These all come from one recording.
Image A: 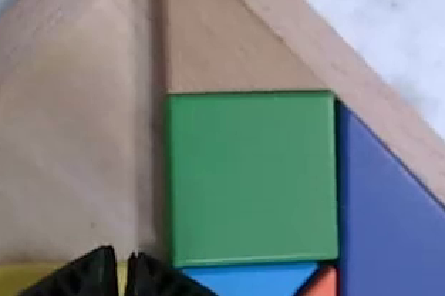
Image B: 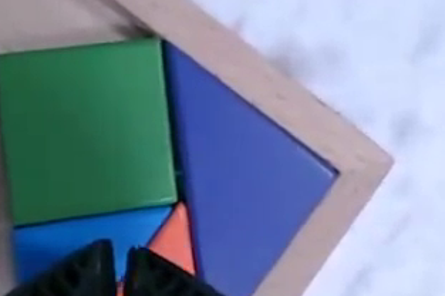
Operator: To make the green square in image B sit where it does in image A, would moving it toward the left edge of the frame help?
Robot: no
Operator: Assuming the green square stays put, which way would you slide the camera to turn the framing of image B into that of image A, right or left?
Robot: left
